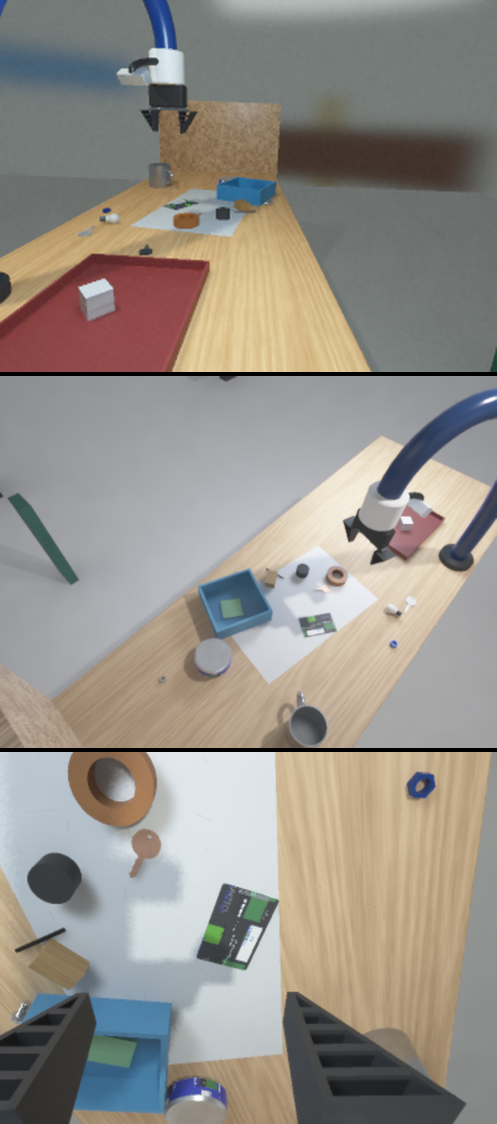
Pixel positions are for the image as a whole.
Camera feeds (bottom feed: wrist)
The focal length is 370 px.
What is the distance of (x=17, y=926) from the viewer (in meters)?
0.328

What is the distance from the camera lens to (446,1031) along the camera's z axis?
45.5cm

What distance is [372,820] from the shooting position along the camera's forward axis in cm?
30.3

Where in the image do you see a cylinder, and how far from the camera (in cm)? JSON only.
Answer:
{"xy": [54, 878], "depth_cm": 28.3}

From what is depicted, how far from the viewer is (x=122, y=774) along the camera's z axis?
26.8 cm

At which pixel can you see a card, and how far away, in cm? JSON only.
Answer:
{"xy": [236, 926], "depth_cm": 34.6}

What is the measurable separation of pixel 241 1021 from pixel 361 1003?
13.7 cm

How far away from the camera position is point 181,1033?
42.3cm

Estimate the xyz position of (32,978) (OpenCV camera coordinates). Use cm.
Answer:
(-22.2, 4.3, 36.2)

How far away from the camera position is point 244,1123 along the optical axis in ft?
1.787

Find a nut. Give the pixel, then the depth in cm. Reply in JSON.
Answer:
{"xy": [427, 787], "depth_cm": 28.9}

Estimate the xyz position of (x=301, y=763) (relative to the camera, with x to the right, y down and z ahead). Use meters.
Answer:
(0.037, -0.124, 0.276)

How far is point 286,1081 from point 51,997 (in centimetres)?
31.5

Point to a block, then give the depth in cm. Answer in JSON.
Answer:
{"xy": [59, 964], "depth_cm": 33.0}

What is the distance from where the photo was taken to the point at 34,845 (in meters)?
0.289

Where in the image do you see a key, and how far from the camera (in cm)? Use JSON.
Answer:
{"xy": [144, 847], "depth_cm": 29.5}

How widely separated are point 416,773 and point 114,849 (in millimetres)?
237

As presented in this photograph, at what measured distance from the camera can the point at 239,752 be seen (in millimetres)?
268
